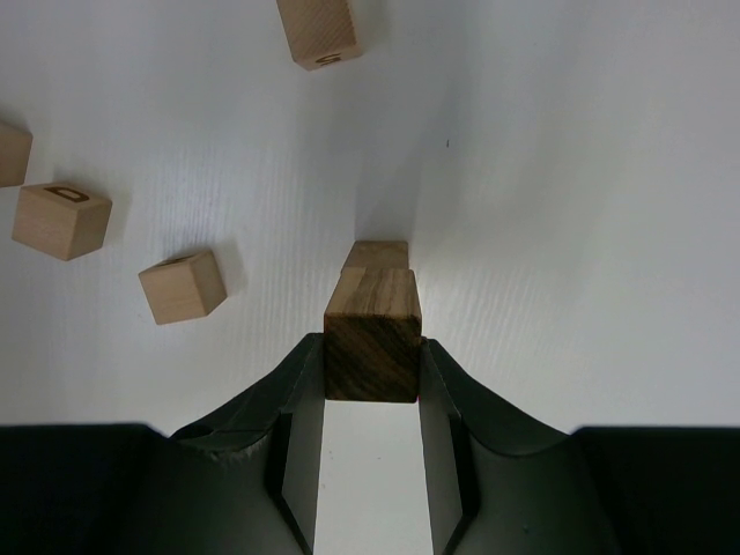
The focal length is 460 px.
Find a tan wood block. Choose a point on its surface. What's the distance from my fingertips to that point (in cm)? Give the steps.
Where the fingertips would meet: at (369, 349), depth ≈ 14.9 cm
Tan wood block: at (63, 219), depth ≈ 22.6 cm
Ahead = object depth - fingertip depth = 22.6 - 14.9 = 7.7 cm
Right of the fingertips ≈ -15.6 cm
Down from the fingertips ≈ -5.4 cm
Distance = sqrt(ahead^2 + right^2 + down^2) = sqrt(7.7^2 + (-15.6)^2 + (-5.4)^2) = 18.2 cm
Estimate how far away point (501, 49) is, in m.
0.220
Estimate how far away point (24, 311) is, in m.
0.274
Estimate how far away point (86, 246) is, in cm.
24.4
